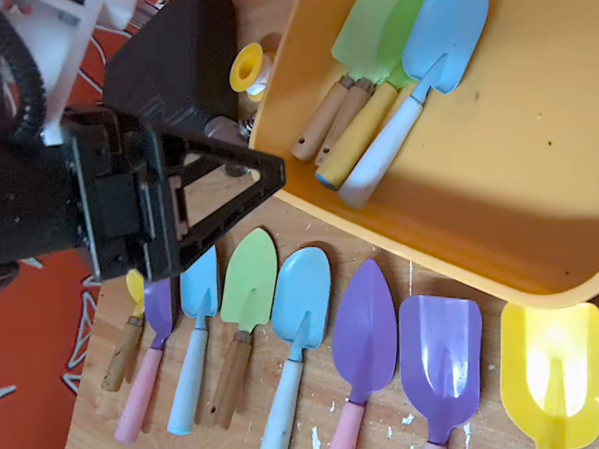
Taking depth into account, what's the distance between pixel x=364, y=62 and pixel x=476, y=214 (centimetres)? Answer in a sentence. My estimate is 19.5 cm.
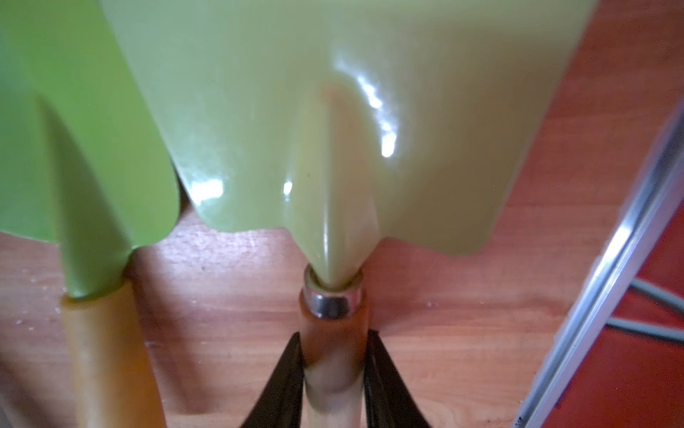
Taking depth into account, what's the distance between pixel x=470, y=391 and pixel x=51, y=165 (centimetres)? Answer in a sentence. My estimate is 17.8 cm.
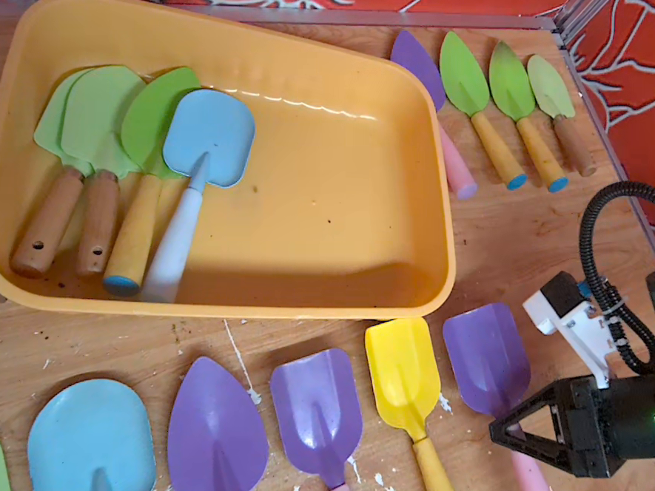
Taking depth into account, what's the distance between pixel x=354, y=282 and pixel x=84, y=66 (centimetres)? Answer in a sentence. My estimate is 29.6 cm.
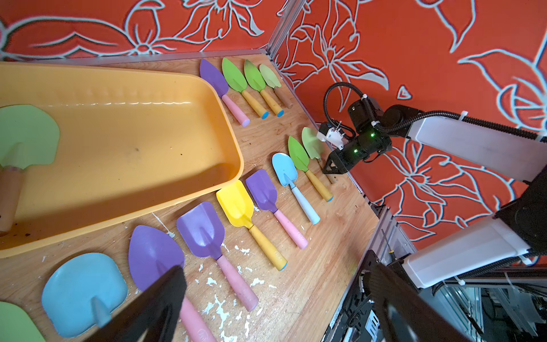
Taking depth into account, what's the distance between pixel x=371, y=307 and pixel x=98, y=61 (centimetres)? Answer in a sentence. My estimate is 85.2 cm.
